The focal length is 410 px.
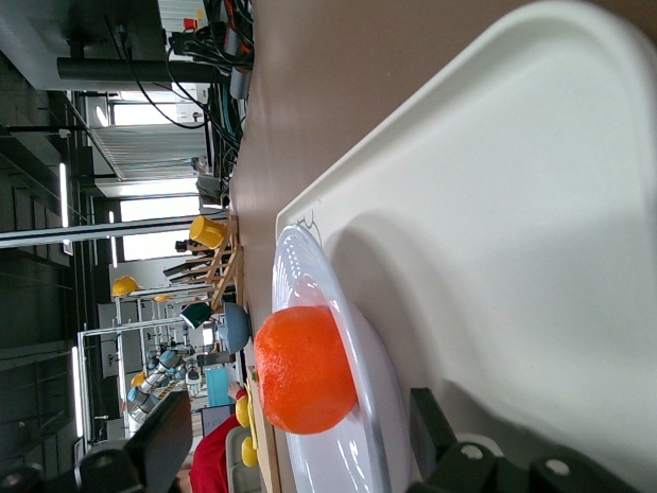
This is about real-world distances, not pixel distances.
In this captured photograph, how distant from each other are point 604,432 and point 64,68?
0.988m

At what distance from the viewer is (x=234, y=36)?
64.3cm

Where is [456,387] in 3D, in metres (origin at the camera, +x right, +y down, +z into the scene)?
(0.047, 0.051, 0.149)

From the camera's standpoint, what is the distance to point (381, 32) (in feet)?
0.621

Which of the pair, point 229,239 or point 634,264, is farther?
point 229,239

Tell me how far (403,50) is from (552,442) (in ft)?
0.496

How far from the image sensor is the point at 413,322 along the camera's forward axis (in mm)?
177

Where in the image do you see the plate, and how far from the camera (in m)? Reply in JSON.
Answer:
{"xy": [352, 459], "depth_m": 0.265}

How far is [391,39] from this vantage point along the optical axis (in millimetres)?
181

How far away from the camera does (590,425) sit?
9.5 cm

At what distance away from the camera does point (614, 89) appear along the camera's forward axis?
80mm

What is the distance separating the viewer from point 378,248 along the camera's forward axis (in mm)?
205

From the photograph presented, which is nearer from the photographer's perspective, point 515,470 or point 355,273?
point 515,470

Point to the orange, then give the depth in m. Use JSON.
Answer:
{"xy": [303, 367], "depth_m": 0.219}

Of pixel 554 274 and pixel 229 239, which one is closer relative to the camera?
pixel 554 274

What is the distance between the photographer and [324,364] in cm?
22.1

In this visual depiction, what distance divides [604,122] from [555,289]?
1.58 inches

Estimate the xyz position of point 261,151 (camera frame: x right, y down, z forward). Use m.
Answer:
(-0.095, -0.136, 0.584)

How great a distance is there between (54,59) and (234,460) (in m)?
1.672
